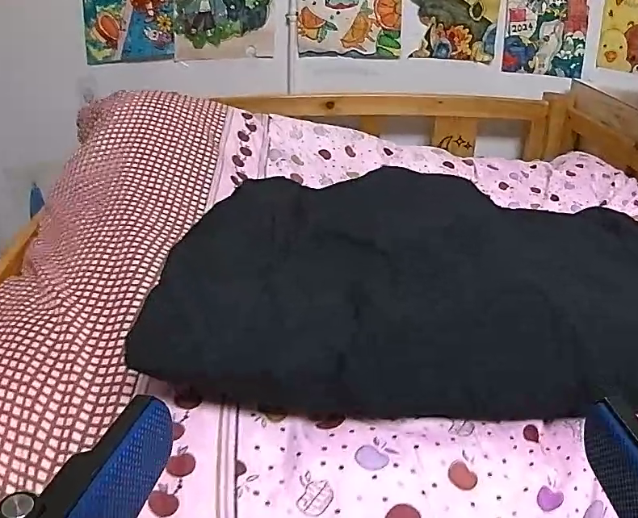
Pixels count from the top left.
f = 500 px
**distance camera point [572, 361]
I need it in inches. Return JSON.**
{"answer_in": 11.5}

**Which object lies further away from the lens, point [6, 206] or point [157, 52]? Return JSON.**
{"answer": "point [6, 206]"}

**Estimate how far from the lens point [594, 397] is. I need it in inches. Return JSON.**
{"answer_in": 11.5}

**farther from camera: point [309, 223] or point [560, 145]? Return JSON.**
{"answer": "point [560, 145]"}

